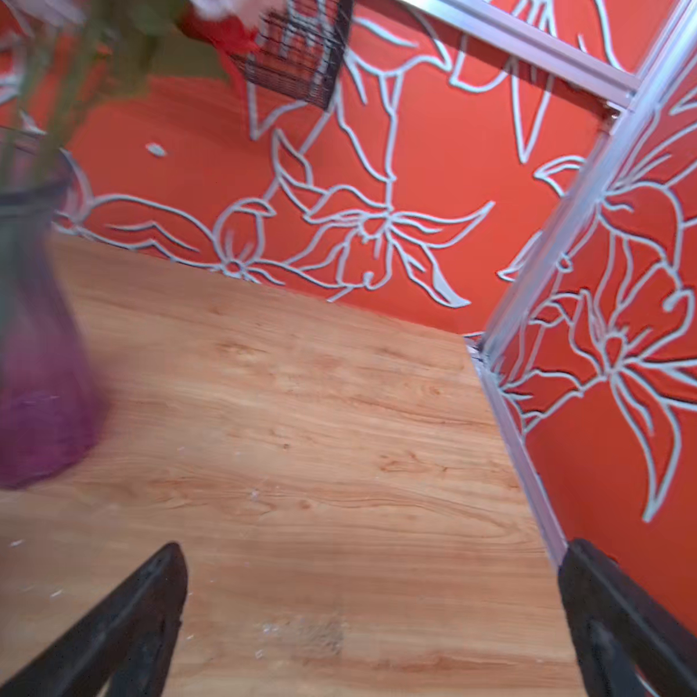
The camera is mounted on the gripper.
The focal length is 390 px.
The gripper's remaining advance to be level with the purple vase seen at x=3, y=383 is 15.4 centimeters.
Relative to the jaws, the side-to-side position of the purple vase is 24.9 centimeters to the left.
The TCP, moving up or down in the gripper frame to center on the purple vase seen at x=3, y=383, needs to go 5.1 centimeters down.
